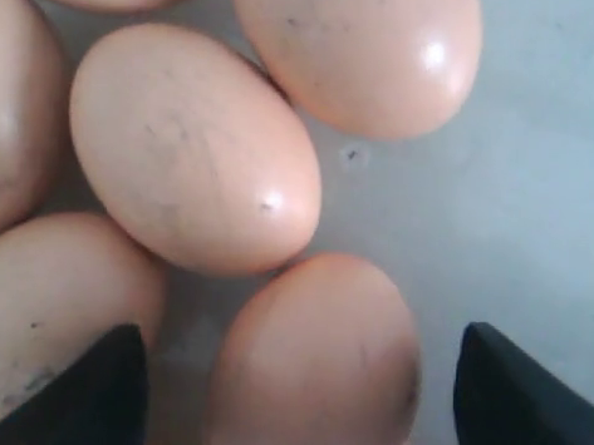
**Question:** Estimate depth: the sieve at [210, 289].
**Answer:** No sieve in this image

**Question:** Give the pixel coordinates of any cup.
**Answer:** Not in the image

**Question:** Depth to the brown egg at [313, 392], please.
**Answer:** 0.109 m

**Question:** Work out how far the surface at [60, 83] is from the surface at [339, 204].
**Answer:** 0.068 m

